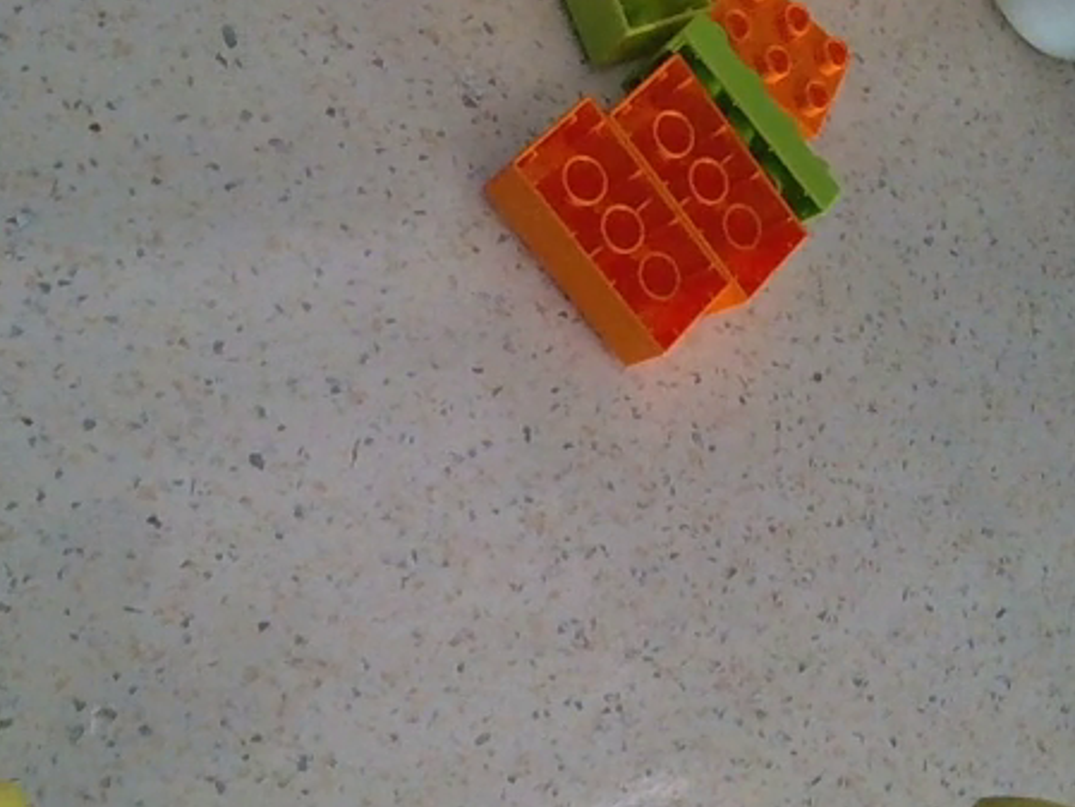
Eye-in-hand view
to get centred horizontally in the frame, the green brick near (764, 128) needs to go left.
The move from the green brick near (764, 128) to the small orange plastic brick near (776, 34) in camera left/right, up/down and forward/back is 0.009 meters to the right, 0.035 meters up and 0.018 meters forward.
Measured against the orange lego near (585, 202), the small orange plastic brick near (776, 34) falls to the right in the image.
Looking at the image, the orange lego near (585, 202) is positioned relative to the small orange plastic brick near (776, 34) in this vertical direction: down.
